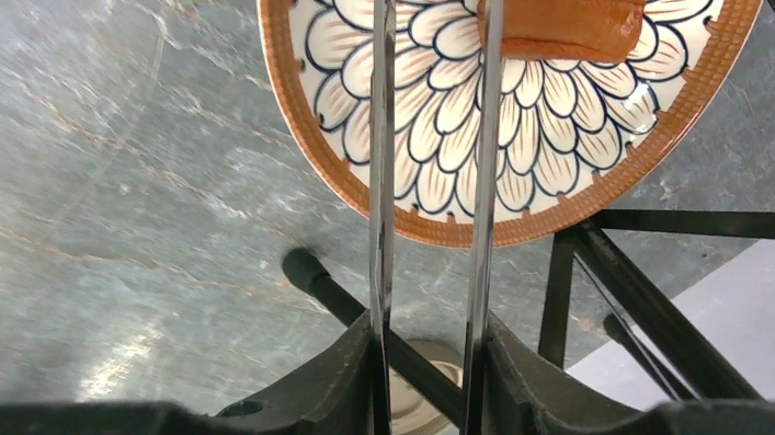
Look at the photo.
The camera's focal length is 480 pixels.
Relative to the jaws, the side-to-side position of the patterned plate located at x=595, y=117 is 0.08 metres right.
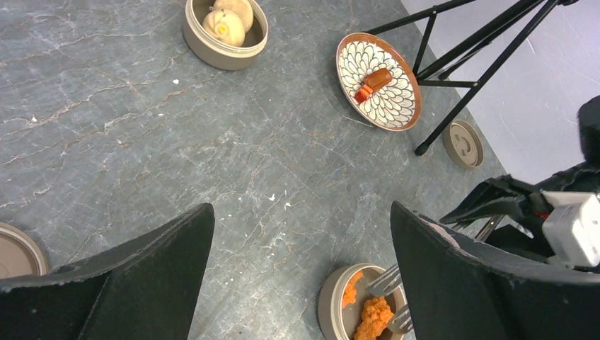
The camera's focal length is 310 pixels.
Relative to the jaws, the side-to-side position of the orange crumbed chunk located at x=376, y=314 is 0.10 metres right.
